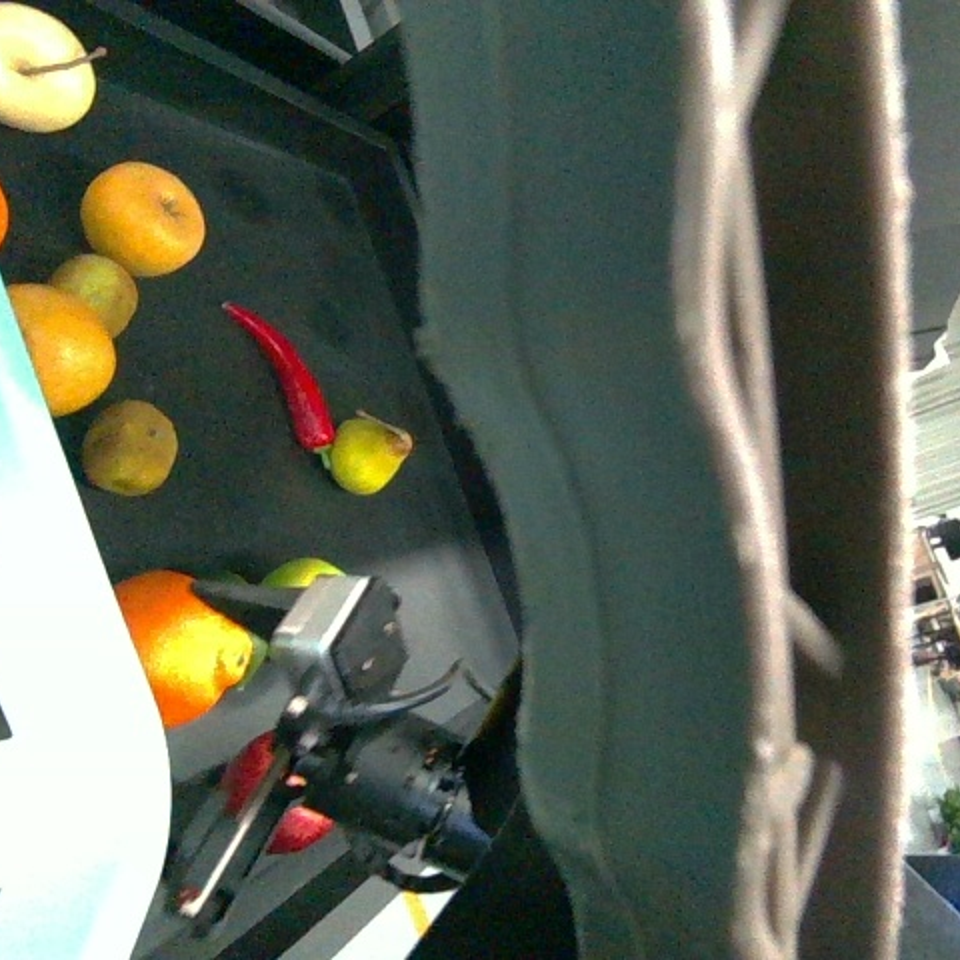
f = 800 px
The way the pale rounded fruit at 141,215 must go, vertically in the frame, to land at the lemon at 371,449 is down.
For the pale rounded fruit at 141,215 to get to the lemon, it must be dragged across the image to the right.
